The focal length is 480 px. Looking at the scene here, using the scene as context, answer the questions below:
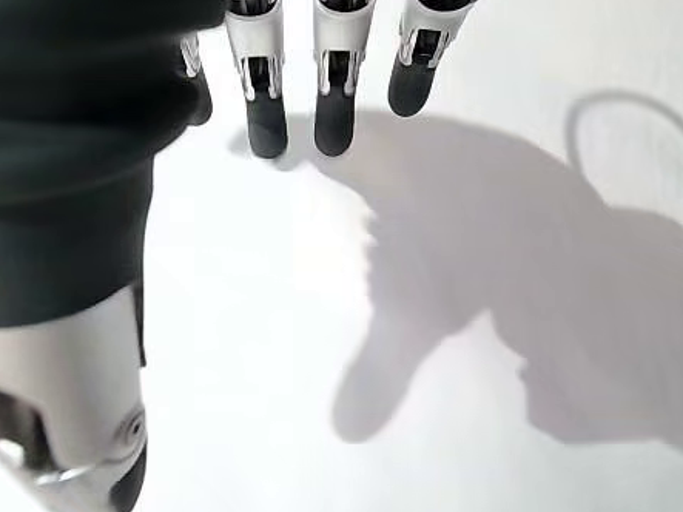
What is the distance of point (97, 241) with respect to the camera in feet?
0.191

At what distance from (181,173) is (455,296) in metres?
0.132

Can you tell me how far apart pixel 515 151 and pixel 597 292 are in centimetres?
7.2

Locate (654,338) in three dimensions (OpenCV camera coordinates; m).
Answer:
(0.134, 0.035, 0.235)

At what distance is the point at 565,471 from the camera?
0.701 feet

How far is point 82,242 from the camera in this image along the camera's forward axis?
5.7 cm

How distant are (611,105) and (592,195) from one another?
0.049 meters

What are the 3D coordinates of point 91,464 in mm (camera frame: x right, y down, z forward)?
(-39, 33, 72)

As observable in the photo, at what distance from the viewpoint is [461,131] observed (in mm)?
241

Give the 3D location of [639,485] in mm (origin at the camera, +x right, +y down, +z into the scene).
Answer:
(118, 92, 218)

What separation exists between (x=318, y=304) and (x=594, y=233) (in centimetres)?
13.1

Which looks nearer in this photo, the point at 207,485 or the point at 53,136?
the point at 53,136

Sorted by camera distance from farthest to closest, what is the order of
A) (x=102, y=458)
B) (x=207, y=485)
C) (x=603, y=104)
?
(x=603, y=104) > (x=207, y=485) > (x=102, y=458)

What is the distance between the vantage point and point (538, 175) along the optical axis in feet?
0.797

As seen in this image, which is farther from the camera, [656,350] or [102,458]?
[656,350]

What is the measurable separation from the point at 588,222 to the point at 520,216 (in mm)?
32

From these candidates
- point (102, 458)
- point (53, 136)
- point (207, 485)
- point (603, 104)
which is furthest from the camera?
point (603, 104)

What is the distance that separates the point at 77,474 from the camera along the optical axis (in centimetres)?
7.2

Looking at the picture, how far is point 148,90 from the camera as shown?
56 millimetres

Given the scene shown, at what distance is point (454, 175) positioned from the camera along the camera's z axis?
23.5cm

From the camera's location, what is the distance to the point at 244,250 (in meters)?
0.207

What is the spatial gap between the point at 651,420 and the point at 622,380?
1.9 centimetres
